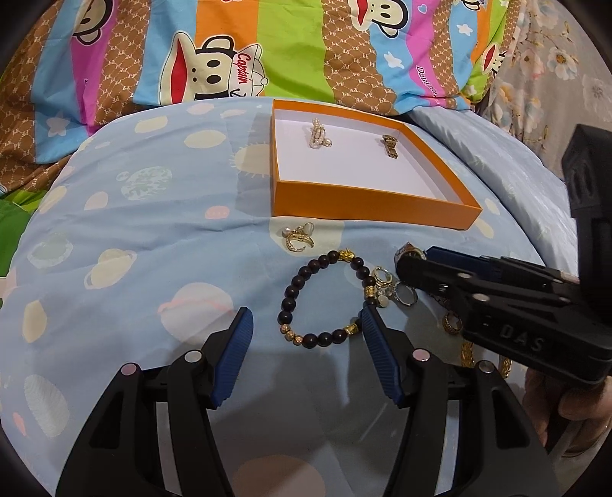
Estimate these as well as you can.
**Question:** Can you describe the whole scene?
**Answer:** A black gripper reaches over pale blue fabric with a planet pattern, where a dark beaded bracelet and other small jewellery are laid out. A shallow orange-sided box with a white inside sits behind them, holding a couple of small pieces. Colourful cartoon-monkey fabric fills the background, and part of a hand shows on the right.

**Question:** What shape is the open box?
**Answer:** It is a shallow rectangle with low sides.

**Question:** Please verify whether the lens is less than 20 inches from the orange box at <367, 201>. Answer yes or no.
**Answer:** Yes.

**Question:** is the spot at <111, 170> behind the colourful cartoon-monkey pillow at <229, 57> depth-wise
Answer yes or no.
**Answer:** No.

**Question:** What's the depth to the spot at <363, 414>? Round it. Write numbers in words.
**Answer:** Four inches.

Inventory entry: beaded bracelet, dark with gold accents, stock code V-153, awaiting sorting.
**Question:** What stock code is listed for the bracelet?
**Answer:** V-153

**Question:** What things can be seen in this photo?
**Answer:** beaded bracelet, rings, shallow box, patterned fabrics, black gripper, hand

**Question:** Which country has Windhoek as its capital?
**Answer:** Namibia

